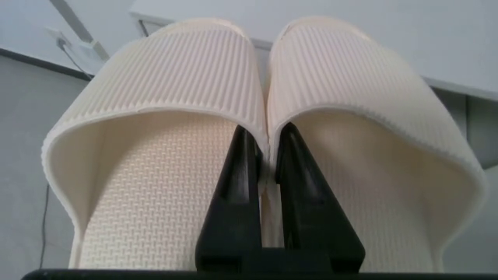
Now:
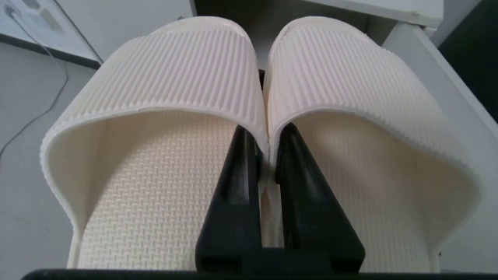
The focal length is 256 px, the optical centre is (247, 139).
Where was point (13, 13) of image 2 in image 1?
[64, 45]
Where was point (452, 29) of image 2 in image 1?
out of view
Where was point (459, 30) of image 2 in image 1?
out of view
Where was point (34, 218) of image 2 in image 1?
hidden
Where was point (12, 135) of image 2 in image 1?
hidden
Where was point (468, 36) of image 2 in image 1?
out of view
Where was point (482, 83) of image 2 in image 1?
out of view
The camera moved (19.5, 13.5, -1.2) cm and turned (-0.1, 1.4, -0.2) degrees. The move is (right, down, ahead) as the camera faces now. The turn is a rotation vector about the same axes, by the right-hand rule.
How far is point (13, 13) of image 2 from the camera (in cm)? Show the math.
Match in image 1: (64, 45)
Lens distortion: small
Without the rotation = (64, 45) rotated by (0.1, -1.4, 0.2) degrees = (55, 42)
Parallax in x = 55 − 13 = 42 px
Pixels from centre = 55 − 247 = -192 px
Depth = (focal length × move right − pixels from centre × move ahead) / parallax = (256 × 19.5 − (-192) × (-1.2)) / 42 = (4992 − 230.4) / 42 = 4761.6 / 42 = 113.4 cm
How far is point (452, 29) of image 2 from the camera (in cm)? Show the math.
Match in image 1: out of view, so can't triangulate
Depth ≈ 58.7 cm
